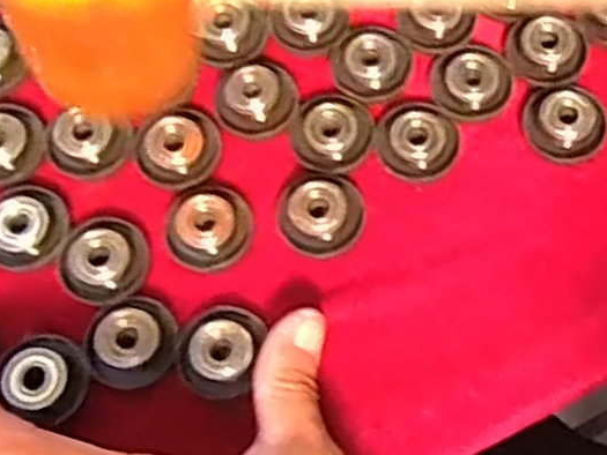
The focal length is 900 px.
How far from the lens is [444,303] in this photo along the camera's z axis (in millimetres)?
322

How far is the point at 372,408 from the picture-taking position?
1.033ft

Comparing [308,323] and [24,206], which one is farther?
[24,206]

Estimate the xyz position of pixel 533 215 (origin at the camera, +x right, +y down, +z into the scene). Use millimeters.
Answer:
(87, -5, 333)

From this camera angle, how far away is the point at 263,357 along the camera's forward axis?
0.308 meters

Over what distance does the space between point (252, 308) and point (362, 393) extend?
0.052 meters

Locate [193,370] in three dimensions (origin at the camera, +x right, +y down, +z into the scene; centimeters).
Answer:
(-3.8, 5.0, 32.2)

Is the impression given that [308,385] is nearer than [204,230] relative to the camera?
Yes

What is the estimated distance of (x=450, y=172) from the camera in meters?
0.341

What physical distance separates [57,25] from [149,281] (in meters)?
0.122

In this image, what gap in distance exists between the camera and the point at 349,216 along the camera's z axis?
340 mm

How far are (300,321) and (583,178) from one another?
0.402ft

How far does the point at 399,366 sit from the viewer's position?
0.317 m

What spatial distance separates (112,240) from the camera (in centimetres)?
34.3

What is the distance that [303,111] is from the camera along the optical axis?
14.15 inches

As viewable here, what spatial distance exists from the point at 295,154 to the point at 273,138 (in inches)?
0.46

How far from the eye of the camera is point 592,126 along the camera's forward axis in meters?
0.334

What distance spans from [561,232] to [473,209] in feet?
0.113

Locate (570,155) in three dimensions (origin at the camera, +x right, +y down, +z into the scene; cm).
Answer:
(10.3, -2.8, 33.7)

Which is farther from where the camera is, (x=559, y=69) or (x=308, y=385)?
(x=559, y=69)
